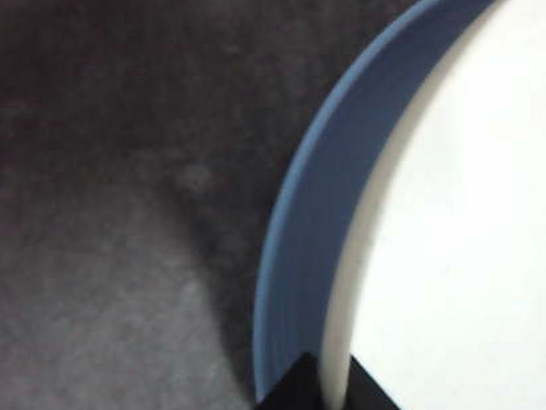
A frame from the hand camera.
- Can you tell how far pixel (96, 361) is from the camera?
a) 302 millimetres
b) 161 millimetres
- b) 161 millimetres
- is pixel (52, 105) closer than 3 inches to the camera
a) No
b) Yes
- a) No
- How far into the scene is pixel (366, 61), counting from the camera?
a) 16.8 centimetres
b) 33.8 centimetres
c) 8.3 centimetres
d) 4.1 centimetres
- a) 16.8 centimetres
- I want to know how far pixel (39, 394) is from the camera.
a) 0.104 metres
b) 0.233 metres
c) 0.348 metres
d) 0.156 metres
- d) 0.156 metres
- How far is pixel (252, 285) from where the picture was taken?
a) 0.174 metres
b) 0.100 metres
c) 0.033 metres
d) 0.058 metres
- a) 0.174 metres
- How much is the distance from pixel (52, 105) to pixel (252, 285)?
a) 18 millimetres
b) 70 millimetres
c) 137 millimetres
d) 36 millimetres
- b) 70 millimetres
